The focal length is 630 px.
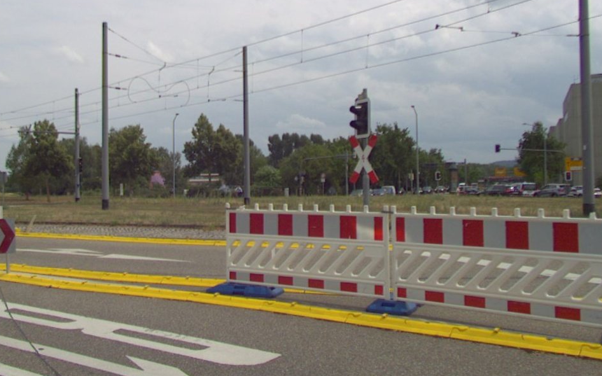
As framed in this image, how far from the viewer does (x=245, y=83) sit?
34987 mm

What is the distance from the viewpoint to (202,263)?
32.3ft

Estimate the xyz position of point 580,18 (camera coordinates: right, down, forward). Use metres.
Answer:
(8.66, -5.24, 21.92)

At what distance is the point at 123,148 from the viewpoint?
7340 centimetres

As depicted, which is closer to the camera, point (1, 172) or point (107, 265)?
point (107, 265)

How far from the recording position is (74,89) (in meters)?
46.2

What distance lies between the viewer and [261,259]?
10.3 m

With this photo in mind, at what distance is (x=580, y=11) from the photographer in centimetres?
2196

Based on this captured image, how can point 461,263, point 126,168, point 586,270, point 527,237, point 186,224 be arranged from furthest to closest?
point 126,168 > point 186,224 > point 461,263 > point 586,270 > point 527,237

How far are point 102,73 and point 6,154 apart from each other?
51813 mm

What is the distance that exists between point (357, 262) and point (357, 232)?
2571mm

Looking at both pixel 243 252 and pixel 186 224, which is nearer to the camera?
pixel 243 252

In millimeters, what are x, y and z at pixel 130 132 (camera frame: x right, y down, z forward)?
(-20138, -6361, 73070)

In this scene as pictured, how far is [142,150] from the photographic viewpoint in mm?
73067

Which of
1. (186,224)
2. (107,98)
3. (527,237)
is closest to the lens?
(527,237)

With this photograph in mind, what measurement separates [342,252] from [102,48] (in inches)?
846

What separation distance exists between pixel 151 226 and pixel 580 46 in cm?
1493

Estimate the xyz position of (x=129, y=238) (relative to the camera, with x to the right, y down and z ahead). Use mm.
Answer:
(-3715, 1087, 13424)

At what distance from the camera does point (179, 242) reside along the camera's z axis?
12881mm

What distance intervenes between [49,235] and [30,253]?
11.0 ft

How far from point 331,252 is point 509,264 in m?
2.89

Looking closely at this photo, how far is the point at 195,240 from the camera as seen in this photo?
1309 cm

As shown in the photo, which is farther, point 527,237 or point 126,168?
point 126,168
